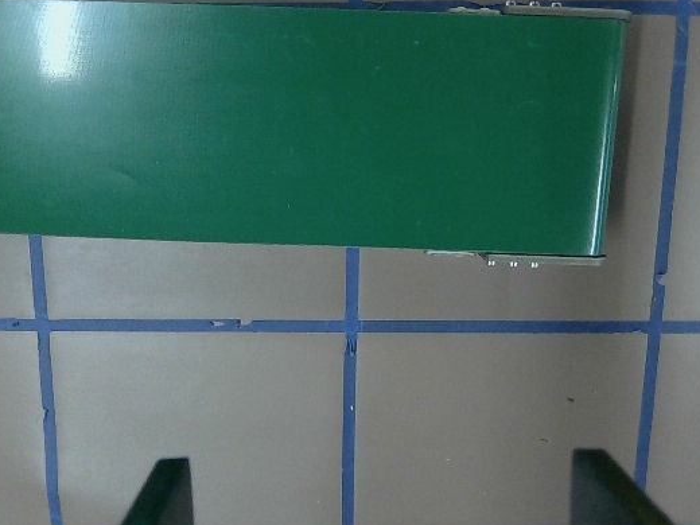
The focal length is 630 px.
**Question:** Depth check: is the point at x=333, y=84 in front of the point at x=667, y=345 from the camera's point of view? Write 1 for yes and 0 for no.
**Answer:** 1

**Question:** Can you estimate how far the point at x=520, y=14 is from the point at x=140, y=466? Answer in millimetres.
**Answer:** around 445 mm

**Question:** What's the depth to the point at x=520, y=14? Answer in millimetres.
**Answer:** around 386 mm

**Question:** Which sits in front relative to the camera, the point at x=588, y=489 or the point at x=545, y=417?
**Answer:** the point at x=588, y=489

